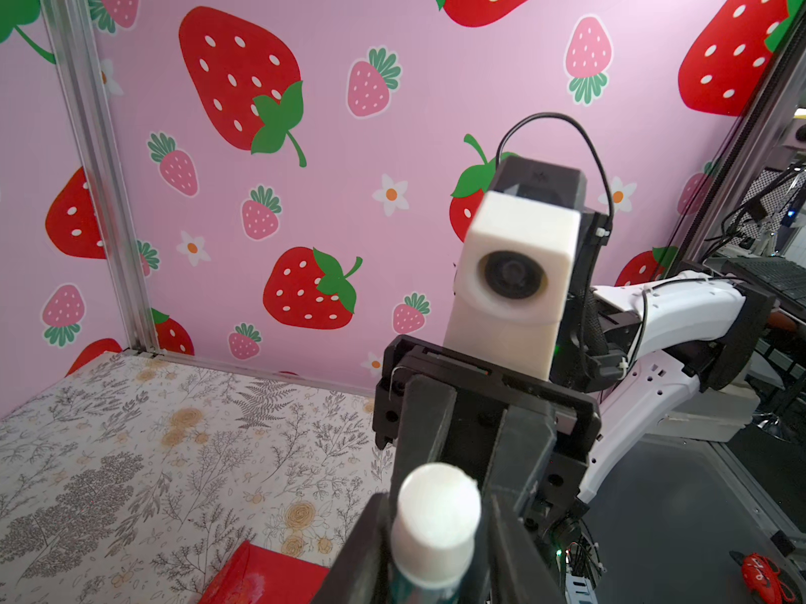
Query: Using only one horizontal arrow key, which one, left or right, walks a crosshair from the white cap at column 424, row 548 onto the red envelope?
Result: left
Query: If things can only be pushed leftward in the camera's view, which of the white cap at column 424, row 548 or the red envelope should be pushed to widen the gap between them?
Result: the red envelope
